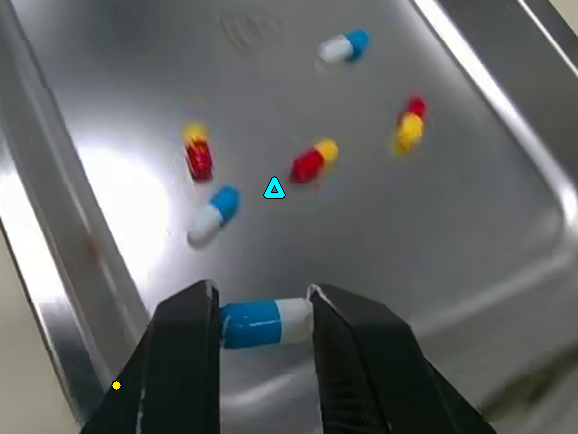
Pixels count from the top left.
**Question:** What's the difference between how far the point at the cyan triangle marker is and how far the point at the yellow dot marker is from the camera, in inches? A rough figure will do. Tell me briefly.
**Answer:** My estimate is 6 inches.

